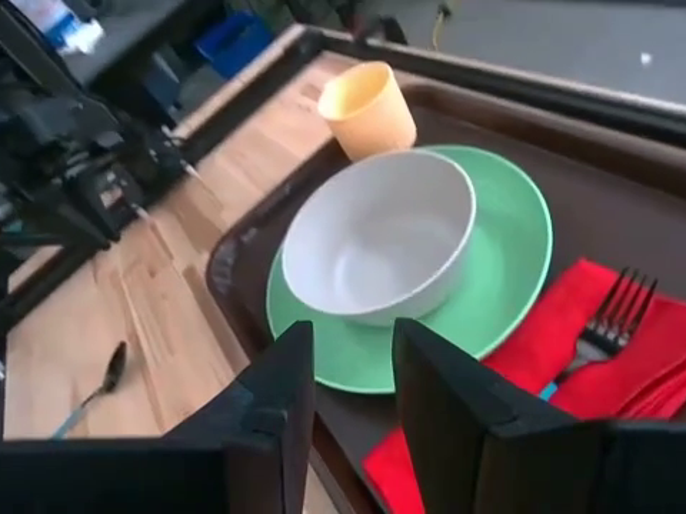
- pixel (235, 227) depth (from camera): 57 cm
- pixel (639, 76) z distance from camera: 159 cm
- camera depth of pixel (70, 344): 62 cm
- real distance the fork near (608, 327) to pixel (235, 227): 41 cm
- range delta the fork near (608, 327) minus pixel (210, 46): -290 cm
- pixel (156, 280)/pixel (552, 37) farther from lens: pixel (552, 37)
